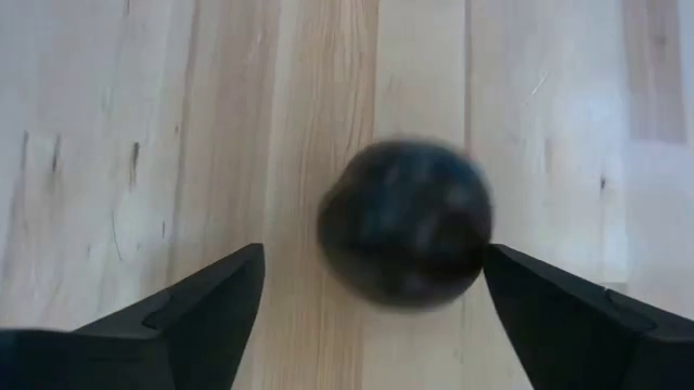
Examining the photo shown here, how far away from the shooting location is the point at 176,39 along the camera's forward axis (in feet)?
0.460

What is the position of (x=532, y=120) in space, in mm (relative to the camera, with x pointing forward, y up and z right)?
(172, 38, 90)

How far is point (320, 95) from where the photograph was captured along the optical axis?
15.0 cm

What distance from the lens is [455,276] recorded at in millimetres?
106

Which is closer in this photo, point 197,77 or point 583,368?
point 583,368

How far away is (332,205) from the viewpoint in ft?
0.374

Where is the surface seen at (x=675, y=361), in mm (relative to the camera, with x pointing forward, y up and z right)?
(52, -24, 48)

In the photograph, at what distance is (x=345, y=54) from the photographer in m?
0.155

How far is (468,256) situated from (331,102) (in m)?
0.086

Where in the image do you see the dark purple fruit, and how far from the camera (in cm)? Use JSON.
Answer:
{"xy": [407, 222], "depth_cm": 10.2}

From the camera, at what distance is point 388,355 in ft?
0.475

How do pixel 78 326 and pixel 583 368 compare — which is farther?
pixel 78 326

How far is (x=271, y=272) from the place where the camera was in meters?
0.139

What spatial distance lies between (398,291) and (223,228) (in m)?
0.073

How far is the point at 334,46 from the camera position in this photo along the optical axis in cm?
15.4

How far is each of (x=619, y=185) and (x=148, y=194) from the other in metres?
0.220

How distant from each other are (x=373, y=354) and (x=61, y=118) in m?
0.150

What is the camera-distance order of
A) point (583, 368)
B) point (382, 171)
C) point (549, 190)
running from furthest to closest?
point (549, 190), point (382, 171), point (583, 368)
